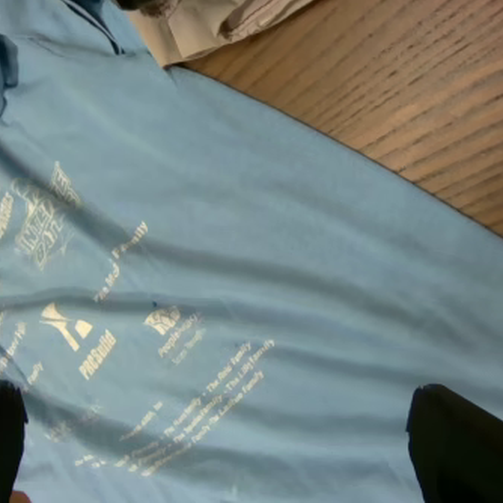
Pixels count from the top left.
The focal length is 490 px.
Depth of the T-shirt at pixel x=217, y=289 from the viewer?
0.303 meters
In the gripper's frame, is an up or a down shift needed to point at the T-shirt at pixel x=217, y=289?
down
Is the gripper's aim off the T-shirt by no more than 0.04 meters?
nope
